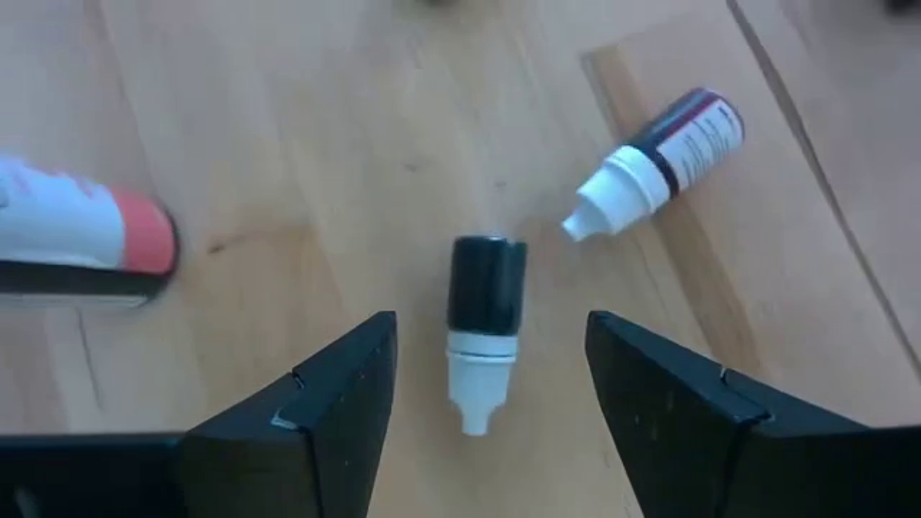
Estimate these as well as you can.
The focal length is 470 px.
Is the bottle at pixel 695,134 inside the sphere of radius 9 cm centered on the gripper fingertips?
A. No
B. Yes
B.
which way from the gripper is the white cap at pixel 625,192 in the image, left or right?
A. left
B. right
B.
